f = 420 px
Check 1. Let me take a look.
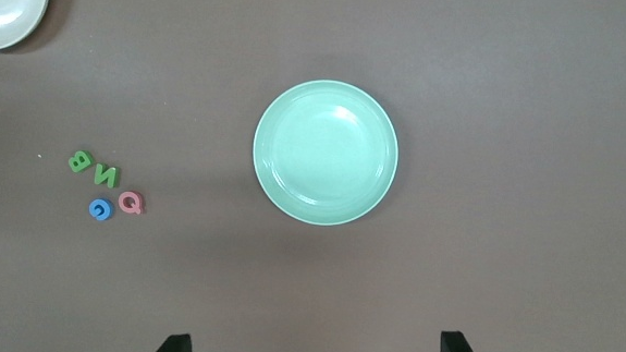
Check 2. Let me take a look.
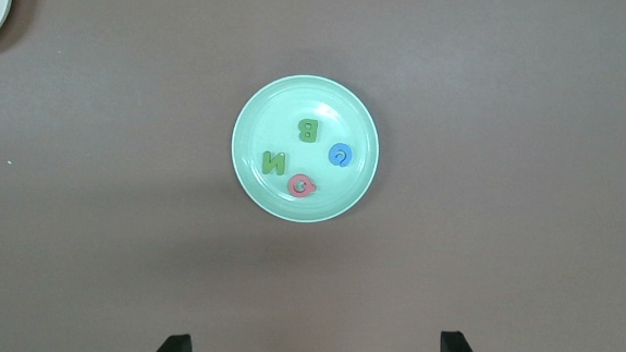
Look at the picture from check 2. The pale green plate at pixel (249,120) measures 0.20 m across.
